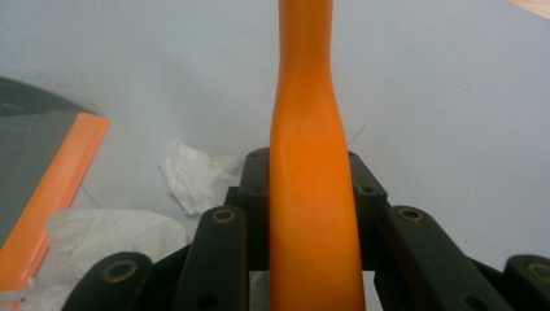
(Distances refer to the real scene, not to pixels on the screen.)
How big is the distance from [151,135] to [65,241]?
0.074m

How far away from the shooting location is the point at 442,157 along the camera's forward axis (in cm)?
15.9

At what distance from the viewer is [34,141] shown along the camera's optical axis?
0.166 metres

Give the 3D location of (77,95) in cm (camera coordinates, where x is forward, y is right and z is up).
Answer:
(18.0, -12.7, 3.9)

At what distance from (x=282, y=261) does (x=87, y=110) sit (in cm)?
16.5

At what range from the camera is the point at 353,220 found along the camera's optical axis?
0.074 meters

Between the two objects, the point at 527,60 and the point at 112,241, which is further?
the point at 527,60

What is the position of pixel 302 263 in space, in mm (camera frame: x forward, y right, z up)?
(68, 7, -26)

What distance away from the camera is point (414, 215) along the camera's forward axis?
7.3 centimetres

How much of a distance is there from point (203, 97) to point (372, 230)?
0.448 feet

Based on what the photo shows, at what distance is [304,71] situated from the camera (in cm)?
9.2

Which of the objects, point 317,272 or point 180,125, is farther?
point 180,125

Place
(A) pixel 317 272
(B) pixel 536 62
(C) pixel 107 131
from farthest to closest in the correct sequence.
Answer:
(B) pixel 536 62 → (C) pixel 107 131 → (A) pixel 317 272

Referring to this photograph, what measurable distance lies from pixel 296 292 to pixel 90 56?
0.211 metres

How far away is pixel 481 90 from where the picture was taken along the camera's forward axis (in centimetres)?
18.0

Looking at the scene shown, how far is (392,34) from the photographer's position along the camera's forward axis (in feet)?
0.666

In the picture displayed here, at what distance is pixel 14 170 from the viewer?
0.158 meters

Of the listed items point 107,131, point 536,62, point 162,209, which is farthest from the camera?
point 536,62

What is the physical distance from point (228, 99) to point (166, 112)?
0.129ft

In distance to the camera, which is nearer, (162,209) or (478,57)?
(162,209)

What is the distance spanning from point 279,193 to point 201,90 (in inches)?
4.97

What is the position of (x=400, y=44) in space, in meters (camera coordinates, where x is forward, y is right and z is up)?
(0.198, 0.090, 0.079)

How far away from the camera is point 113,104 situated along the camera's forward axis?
17.7 centimetres
